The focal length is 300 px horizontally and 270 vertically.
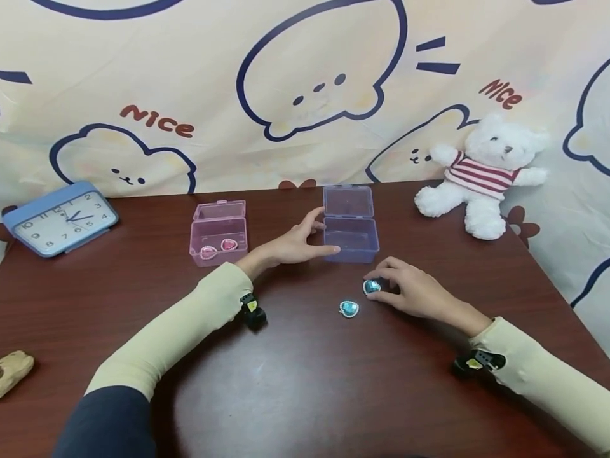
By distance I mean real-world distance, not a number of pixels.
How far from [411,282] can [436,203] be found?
243 mm

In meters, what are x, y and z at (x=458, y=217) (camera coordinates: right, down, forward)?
(0.327, -0.026, 0.652)

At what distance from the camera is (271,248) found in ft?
1.516

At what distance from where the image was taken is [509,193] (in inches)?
26.59

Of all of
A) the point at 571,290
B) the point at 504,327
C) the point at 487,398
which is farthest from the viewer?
the point at 571,290

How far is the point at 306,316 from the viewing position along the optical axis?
1.645 feet

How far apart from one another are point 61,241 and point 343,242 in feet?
1.699

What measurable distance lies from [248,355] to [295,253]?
18.2 centimetres

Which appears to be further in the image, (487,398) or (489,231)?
(489,231)

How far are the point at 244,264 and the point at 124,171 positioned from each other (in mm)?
342

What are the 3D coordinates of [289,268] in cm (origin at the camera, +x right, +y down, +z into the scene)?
(-3.0, 8.3, 56.7)

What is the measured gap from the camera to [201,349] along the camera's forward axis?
1.509 feet

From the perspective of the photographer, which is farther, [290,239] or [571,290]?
[571,290]

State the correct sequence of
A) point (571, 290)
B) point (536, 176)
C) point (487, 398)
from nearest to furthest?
point (487, 398) → point (571, 290) → point (536, 176)

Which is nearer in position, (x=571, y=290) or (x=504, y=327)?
(x=504, y=327)

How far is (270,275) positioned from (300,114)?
323 millimetres

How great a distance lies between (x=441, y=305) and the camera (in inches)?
17.16

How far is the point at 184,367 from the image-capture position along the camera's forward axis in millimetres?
441

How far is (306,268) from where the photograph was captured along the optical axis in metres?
0.567

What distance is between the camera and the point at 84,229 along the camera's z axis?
1.838ft

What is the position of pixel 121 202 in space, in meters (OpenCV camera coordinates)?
(-0.398, -0.063, 0.653)

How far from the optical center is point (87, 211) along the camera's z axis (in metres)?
0.544

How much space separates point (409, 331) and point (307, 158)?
409 millimetres
